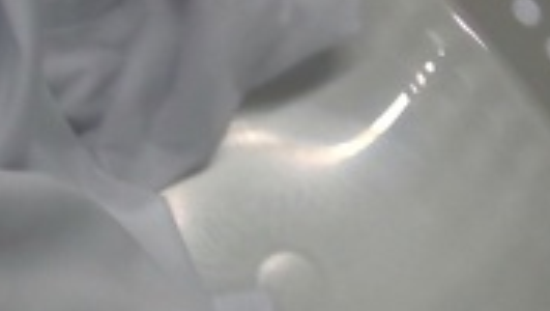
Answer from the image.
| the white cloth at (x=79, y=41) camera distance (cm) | 17 |
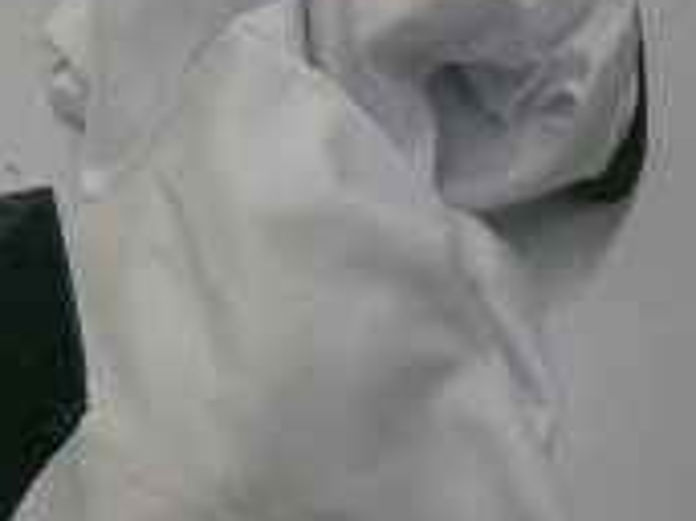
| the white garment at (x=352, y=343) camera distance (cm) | 16 |
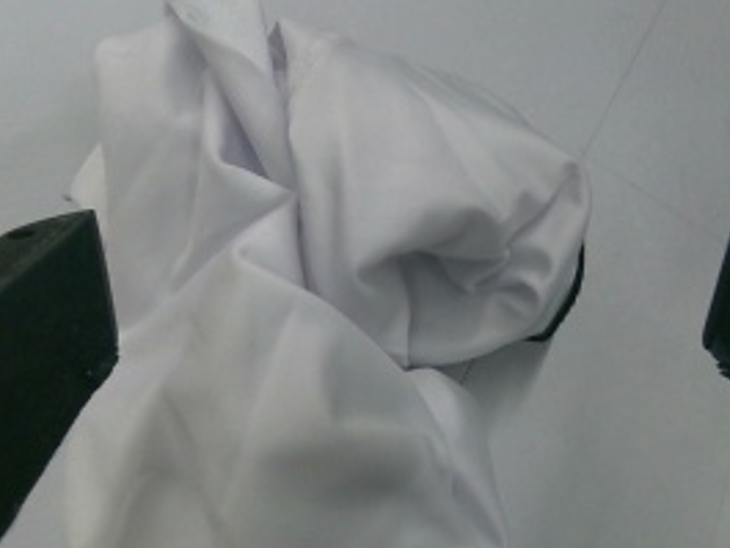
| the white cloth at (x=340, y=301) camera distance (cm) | 13 |
